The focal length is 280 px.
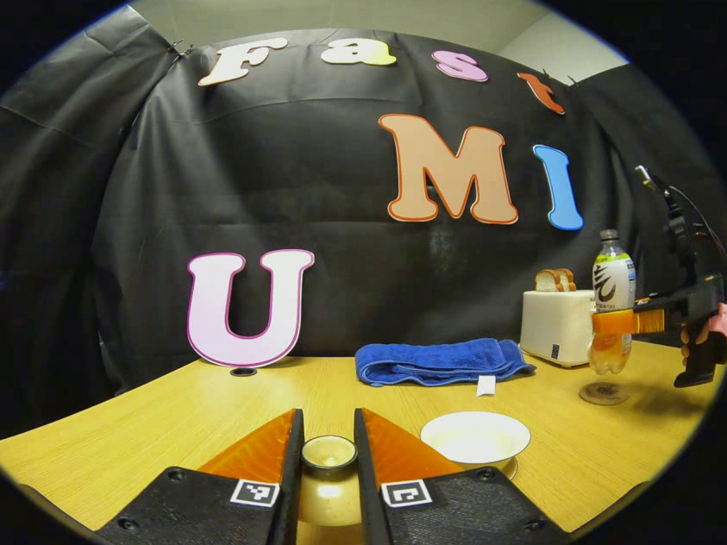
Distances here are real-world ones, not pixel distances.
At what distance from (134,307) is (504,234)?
0.98m

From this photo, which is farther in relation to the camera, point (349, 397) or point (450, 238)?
point (450, 238)

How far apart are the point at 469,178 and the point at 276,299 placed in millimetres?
592

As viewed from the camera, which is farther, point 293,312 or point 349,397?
point 293,312

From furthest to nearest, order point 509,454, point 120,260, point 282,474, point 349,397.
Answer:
point 120,260 → point 349,397 → point 509,454 → point 282,474

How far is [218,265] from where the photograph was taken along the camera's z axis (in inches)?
24.24

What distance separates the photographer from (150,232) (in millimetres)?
539

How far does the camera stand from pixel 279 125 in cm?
62.6

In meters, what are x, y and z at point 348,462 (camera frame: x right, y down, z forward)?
(-0.003, 0.089, 0.089)

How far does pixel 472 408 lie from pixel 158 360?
2.291 feet

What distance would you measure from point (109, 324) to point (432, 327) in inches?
32.95

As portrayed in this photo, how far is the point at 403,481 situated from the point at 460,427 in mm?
166

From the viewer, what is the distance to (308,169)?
637mm

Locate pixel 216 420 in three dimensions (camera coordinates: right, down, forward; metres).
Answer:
(-0.190, 0.222, 0.277)

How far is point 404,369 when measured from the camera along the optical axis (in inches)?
18.56

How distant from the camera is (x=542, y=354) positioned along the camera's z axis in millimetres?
526

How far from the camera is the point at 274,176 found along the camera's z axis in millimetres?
636

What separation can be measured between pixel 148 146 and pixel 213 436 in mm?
816

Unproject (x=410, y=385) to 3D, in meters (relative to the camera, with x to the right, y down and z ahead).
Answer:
(0.091, 0.230, 0.461)

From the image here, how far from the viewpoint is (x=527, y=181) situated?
2.207 ft

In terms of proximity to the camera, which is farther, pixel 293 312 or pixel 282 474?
pixel 293 312

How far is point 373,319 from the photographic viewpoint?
667 mm

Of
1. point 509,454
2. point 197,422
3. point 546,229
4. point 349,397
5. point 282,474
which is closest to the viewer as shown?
point 282,474
